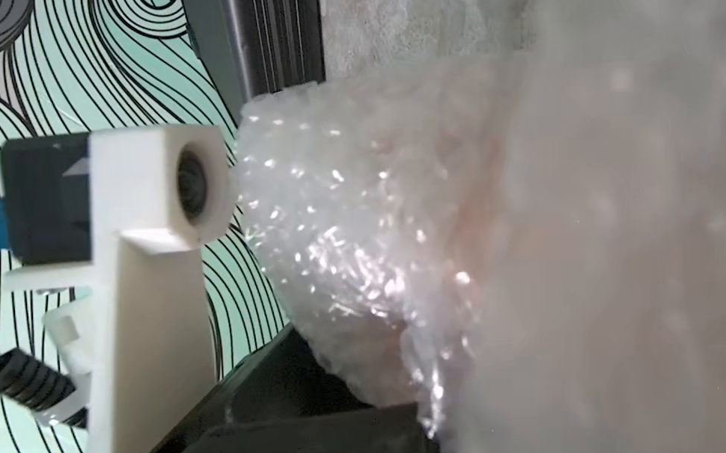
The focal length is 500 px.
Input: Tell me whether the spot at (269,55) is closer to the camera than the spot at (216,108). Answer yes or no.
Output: yes
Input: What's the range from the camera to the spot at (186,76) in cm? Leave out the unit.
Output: 58.4
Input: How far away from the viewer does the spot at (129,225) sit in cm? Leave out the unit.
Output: 13.0
